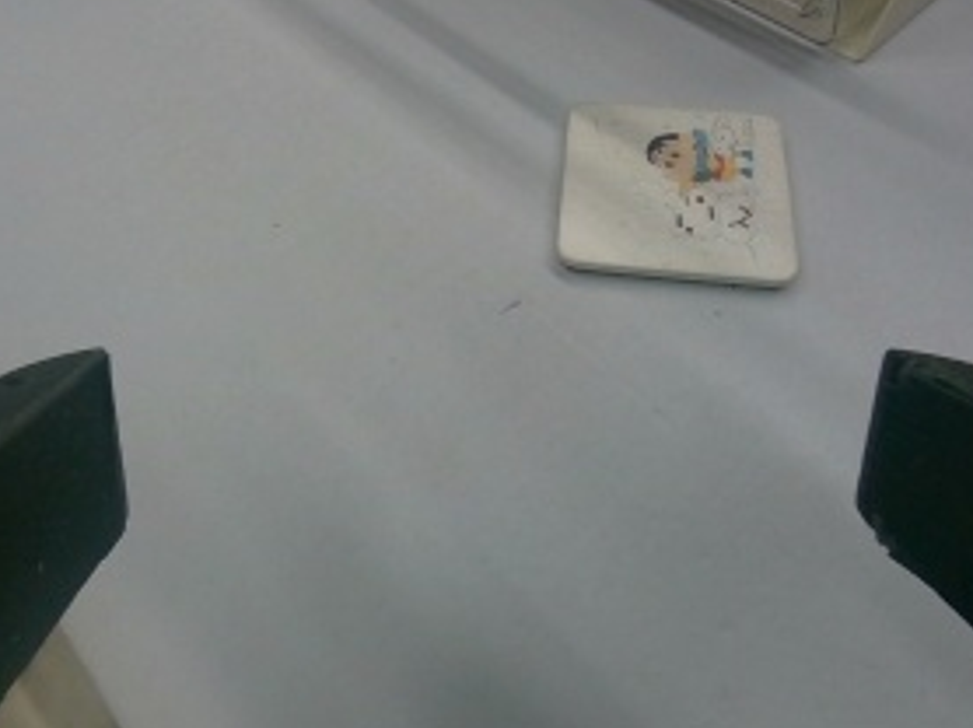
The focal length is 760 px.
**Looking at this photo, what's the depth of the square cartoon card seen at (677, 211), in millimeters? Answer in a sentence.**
Relative to the camera, the square cartoon card seen at (677, 211) sits at a depth of 195 millimeters.

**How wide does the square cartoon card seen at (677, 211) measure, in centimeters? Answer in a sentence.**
A gripper closing on the square cartoon card seen at (677, 211) needs an opening of about 5.8 centimeters.

